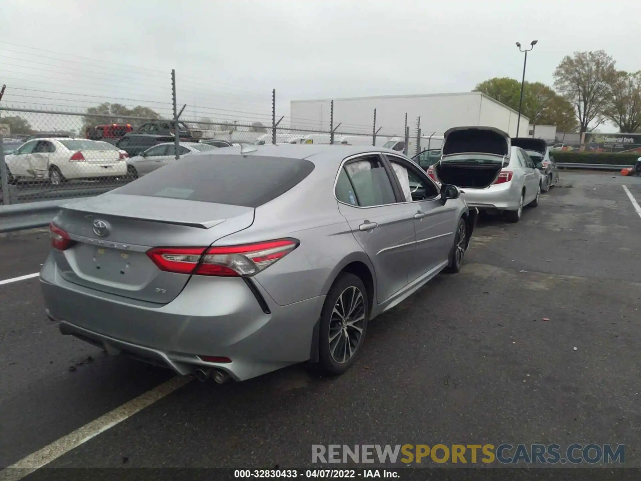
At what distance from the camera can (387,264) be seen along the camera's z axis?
3.74 metres

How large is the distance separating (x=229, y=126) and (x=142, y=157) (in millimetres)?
2446

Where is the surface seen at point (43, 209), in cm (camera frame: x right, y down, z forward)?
(-427, -48, 725)

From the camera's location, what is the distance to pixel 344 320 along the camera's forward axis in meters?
3.29

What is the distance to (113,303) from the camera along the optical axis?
2631mm

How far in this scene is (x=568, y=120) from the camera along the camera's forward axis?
75812 mm

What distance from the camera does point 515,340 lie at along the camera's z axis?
3994 mm

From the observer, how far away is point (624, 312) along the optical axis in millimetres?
4695

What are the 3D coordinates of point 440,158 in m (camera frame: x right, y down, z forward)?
(2.49, -1.70, 9.76)

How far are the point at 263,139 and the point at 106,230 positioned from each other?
1420cm

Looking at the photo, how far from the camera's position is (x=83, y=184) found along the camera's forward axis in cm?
973

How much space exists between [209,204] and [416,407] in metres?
1.80

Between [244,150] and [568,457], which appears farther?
[244,150]

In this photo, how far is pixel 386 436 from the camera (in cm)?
267

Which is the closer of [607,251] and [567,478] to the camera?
[567,478]

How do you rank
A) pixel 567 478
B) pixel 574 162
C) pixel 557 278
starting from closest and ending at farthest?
pixel 567 478 < pixel 557 278 < pixel 574 162

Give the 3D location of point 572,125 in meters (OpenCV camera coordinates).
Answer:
(42.05, -19.12, 78.56)

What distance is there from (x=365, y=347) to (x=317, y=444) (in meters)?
1.30

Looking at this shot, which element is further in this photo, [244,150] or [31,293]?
[31,293]

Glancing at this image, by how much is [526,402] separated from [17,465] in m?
2.94

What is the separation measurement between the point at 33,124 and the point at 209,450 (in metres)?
7.60

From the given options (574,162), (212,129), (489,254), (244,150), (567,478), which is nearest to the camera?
(567,478)

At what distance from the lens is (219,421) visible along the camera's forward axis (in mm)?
2791
